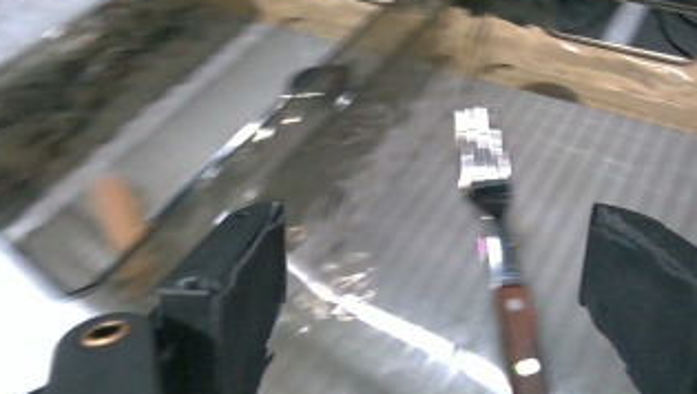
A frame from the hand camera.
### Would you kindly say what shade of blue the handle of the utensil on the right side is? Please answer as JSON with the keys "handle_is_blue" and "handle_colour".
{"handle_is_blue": false, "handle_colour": "reddish-brown"}

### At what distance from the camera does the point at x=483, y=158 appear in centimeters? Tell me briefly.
26.5cm from the camera.

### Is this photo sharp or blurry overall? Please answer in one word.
Blurry

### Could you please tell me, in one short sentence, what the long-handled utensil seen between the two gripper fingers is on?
The utensil is on a grey, striped surface.

